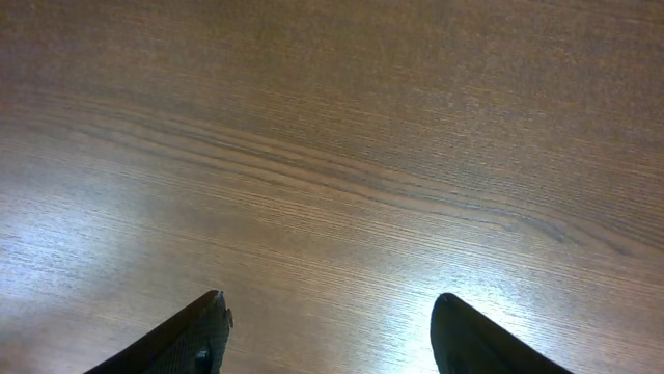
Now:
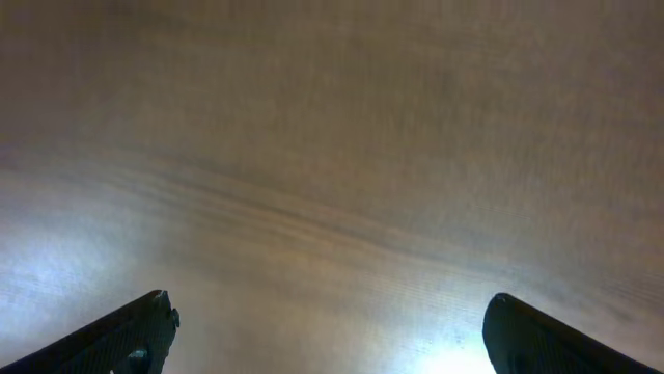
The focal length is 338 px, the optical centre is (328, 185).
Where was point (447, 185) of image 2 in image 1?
[445, 121]
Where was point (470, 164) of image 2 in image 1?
[469, 97]
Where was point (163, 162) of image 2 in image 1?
[138, 108]
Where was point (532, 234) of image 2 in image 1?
[533, 170]
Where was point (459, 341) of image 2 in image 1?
[455, 282]
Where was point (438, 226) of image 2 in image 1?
[435, 166]
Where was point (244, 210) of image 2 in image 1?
[229, 156]
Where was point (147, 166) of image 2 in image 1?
[122, 113]
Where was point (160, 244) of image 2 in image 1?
[143, 196]
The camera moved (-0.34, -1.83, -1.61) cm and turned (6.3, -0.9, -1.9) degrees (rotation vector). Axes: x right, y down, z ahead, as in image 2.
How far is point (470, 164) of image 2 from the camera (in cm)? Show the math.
In image 1: (469, 97)
Lens distortion: small
Corrected for the turn = (469, 97) rotated by (-6.3, 0.9, 1.9) degrees = (474, 140)
Parallax in y = 140 - 164 = -24 px
Pixels from centre = 140 - 185 = -45 px
Depth = (focal length · move down - pixels from centre · move ahead) / parallax = (338 · (-1.83) - (-45) · (-1.61)) / (-24) = (-618.54 - 72.45) / (-24) = -690.99 / (-24) = 28.8 cm
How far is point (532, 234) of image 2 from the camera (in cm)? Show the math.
In image 1: (533, 170)
Lens distortion: small
Corrected for the turn = (533, 170) rotated by (-6.3, 0.9, 1.9) degrees = (541, 214)
Parallax in y = 214 - 234 = -20 px
Pixels from centre = 214 - 185 = 29 px
Depth = (focal length · move down - pixels from centre · move ahead) / parallax = (338 · (-1.83) - 29 · (-1.61)) / (-20) = (-618.54 - (-46.69)) / (-20) = -571.85 / (-20) = 28.6 cm
